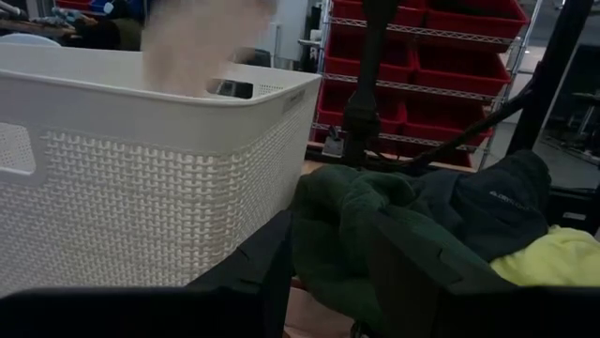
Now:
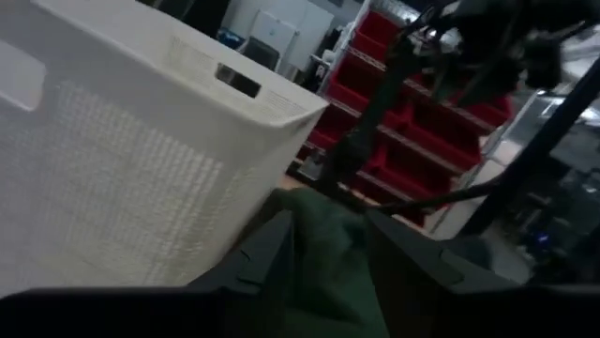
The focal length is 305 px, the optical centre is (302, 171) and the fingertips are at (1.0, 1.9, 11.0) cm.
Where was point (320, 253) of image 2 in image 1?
[353, 218]
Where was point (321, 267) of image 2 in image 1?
[356, 230]
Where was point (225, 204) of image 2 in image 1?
[235, 196]
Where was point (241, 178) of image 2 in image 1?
[240, 166]
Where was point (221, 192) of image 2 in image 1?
[225, 186]
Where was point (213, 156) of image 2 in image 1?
[201, 153]
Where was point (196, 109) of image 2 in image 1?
[168, 112]
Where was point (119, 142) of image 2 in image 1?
[113, 173]
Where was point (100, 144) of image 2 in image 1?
[99, 181]
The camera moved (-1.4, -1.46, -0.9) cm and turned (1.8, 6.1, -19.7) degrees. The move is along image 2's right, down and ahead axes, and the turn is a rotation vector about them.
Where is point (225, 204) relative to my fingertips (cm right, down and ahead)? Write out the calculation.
Match in image 1: (235, 196)
Lens distortion: small
With the camera's turn undone = (235, 196) rotated by (-1.8, -6.1, 19.7) degrees = (194, 176)
Shift in x = 194 - 225 = -31 px
Pixels from centre = 194 - 302 = -108 px
Depth = (focal length · move right - pixels from centre · move ahead) / shift = (305 · (-1.4) - (-108) · (-0.9)) / (-31) = (-427 - 97.2) / (-31) = -524.2 / (-31) = 16.9 cm
Right of the camera = (x - centre x) · depth / focal length = (225 - 302) · 16.9 / 305 = -4.3 cm
Down from the camera = (y - centre y) · depth / focal length = (204 - 171) · 16.9 / 305 = 1.8 cm
From the fingertips = (right, down, depth) - fingertips = (-4.3, 1.8, 16.9) - (1.0, 1.9, 11.0) = (-5.3, -0.1, 5.9) cm
Between the fingers? no
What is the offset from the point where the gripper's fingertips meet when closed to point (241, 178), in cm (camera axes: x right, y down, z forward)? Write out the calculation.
Match in image 1: (240, 166)
Lens distortion: small
With the camera's turn undone = (240, 166) rotated by (-1.8, -6.1, 19.7) degrees = (210, 149)
Shift in x = 210 - 241 = -31 px
Pixels from centre = 210 - 302 = -92 px
Depth = (focal length · move right - pixels from centre · move ahead) / shift = (305 · (-1.4) - (-92) · (-0.9)) / (-31) = (-427 - 82.8) / (-31) = -509.8 / (-31) = 16.4 cm
Right of the camera = (x - centre x) · depth / focal length = (241 - 302) · 16.4 / 305 = -3.3 cm
Down from the camera = (y - centre y) · depth / focal length = (178 - 171) · 16.4 / 305 = 0.4 cm
From the fingertips = (right, down, depth) - fingertips = (-3.3, 0.4, 16.4) - (1.0, 1.9, 11.0) = (-4.3, -1.5, 5.4) cm
Between the fingers? no
